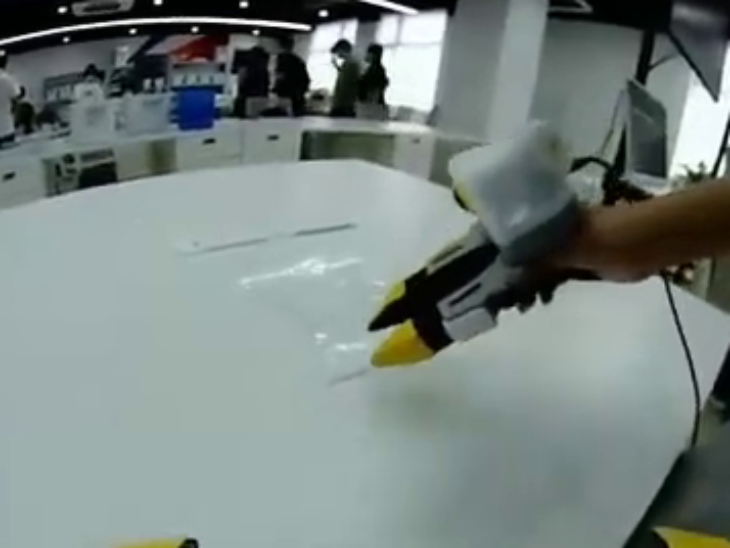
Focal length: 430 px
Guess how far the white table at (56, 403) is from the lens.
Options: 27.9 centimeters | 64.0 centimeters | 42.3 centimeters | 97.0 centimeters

27.9 centimeters

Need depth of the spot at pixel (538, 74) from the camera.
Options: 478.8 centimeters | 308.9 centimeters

478.8 centimeters

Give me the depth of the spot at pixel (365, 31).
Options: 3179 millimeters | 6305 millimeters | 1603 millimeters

6305 millimeters

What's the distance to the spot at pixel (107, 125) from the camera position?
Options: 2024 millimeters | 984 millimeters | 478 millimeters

2024 millimeters

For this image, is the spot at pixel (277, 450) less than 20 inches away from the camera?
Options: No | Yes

Yes

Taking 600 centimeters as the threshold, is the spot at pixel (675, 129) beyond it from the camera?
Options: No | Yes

No

